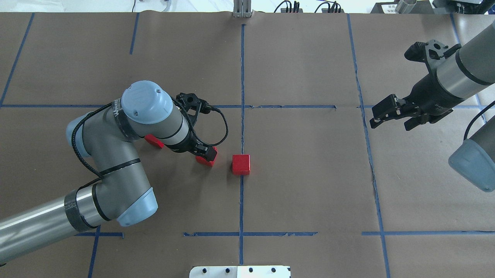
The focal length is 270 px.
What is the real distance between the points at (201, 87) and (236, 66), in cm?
14.6
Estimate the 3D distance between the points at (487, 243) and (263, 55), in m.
0.883
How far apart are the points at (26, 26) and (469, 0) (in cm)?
181.0
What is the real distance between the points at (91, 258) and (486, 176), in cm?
88.4
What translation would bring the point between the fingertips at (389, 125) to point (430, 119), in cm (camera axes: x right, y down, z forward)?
7.0, -1.2, -3.7
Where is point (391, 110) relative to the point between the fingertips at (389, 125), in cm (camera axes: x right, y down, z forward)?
-4.1, -2.6, -8.9
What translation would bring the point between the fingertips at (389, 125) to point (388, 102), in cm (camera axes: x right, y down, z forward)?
-4.9, -4.2, -9.2
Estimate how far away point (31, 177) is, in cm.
80.3
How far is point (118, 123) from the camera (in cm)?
47.9
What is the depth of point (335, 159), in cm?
83.6
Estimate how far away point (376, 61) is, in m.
0.971
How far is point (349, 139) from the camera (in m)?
0.858
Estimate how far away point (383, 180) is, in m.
0.815
